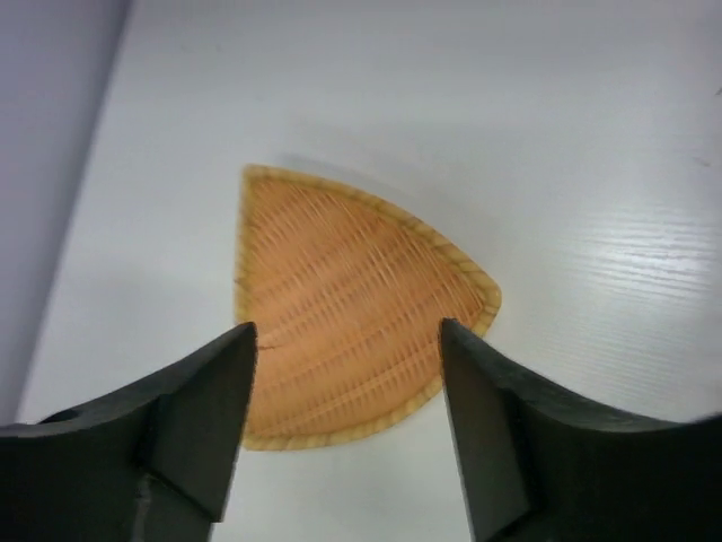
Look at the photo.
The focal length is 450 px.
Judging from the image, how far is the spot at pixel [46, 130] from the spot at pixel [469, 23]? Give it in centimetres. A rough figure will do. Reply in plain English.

That's roughly 51 cm.

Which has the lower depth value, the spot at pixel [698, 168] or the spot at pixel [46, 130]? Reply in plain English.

Pretty sure it's the spot at pixel [698, 168].

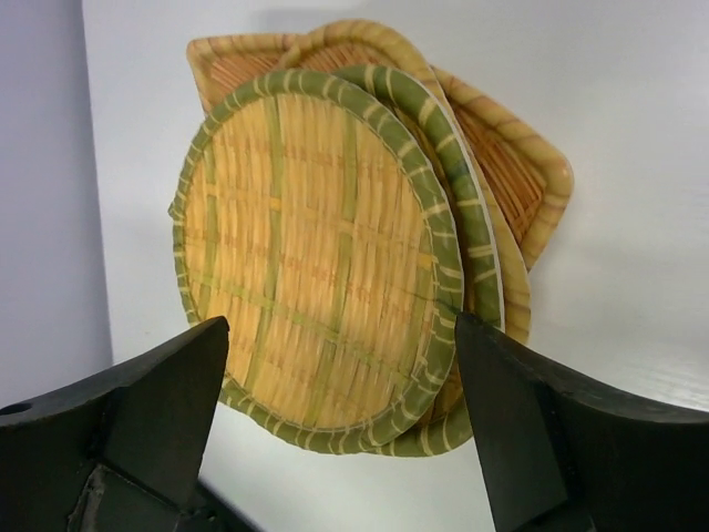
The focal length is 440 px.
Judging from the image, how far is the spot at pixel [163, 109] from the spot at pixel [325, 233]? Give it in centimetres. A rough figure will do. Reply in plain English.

That's roughly 29 cm.

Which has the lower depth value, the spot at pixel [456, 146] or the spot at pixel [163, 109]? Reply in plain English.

Pretty sure it's the spot at pixel [456, 146].

